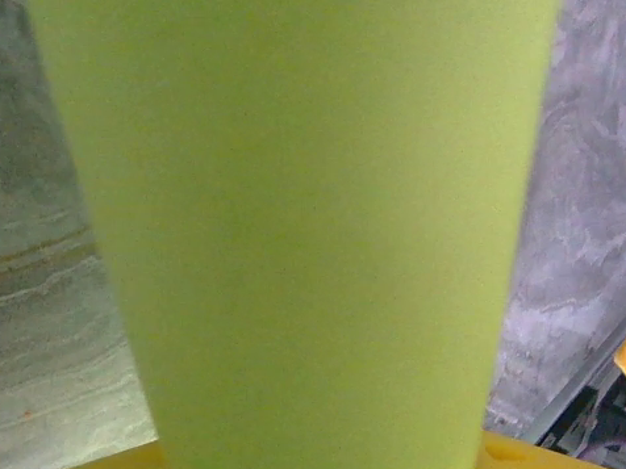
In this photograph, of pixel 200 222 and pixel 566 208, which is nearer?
pixel 200 222

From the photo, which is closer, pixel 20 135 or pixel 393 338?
pixel 393 338

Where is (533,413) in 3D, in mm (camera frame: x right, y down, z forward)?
(147, 119, 334)

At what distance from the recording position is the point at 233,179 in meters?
0.043

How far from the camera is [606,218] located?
0.979ft

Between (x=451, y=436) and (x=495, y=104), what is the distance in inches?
1.47

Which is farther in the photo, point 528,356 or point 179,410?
point 528,356

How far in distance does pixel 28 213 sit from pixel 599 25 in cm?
21.0

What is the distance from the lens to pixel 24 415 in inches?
3.49

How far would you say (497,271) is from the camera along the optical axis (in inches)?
2.09

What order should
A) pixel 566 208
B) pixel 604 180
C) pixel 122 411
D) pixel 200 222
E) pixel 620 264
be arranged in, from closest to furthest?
pixel 200 222 → pixel 122 411 → pixel 566 208 → pixel 604 180 → pixel 620 264

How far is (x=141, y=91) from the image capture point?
0.042 m

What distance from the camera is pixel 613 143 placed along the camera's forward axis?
25.9 centimetres

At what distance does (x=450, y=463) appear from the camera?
0.198 feet

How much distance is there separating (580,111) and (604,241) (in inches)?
5.05

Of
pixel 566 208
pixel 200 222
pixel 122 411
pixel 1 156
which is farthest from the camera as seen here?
pixel 566 208

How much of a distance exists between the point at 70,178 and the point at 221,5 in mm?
54

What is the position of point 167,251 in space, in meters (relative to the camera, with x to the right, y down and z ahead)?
(-0.013, 0.002, 0.047)

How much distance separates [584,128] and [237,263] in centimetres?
22.5

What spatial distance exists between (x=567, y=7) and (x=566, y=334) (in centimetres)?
21.9

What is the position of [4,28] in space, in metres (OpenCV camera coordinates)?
(-0.041, -0.027, 0.070)

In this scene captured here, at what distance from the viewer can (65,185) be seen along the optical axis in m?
0.082

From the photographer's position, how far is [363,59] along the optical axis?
40 millimetres
